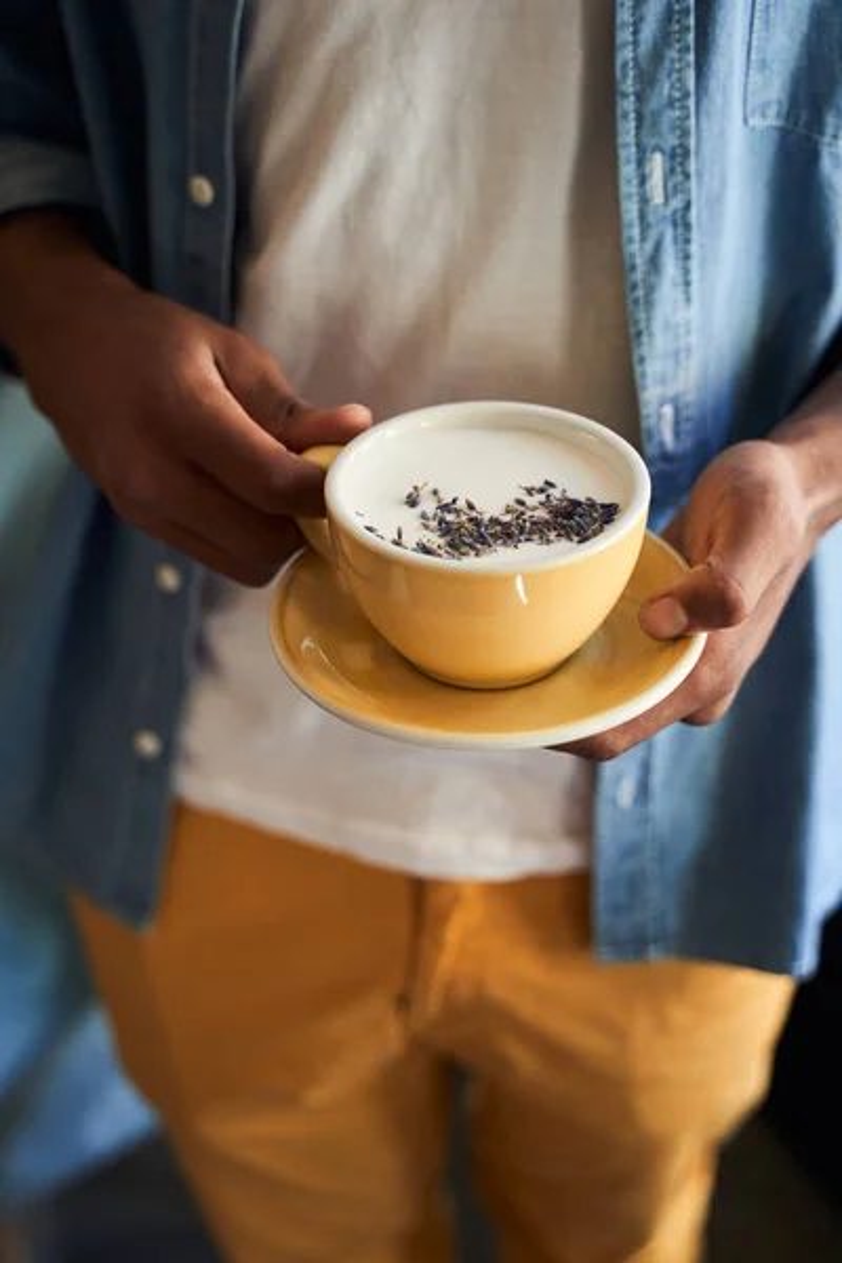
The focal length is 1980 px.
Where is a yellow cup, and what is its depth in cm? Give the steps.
Location: (495, 592)
Endpoints: (323, 554), (634, 558)
Span in the image = sqrt((634 - 323)^2 + (558 - 554)^2) = 311 px
True span: about 10.3 cm
Depth = focal length * true span / span in the image = 1980 * 10.3 / 311 = 65.6 cm
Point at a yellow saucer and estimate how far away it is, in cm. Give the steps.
Location: (462, 712)
Endpoints: (281, 662), (685, 678)
Span in the image = sqrt((685 - 281)^2 + (678 - 662)^2) = 404 px
True span: about 13.9 cm
Depth = focal length * true span / span in the image = 1980 * 13.9 / 404 = 68.1 cm
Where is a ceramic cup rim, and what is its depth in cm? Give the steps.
Location: (476, 413)
Endpoints: (325, 485), (649, 485)
Span in the image = 649 - 325 = 324 px
True span: about 10.9 cm
Depth = focal length * true span / span in the image = 1980 * 10.9 / 324 = 66.6 cm
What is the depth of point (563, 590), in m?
0.648
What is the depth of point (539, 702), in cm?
67.7
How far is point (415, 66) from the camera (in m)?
0.730
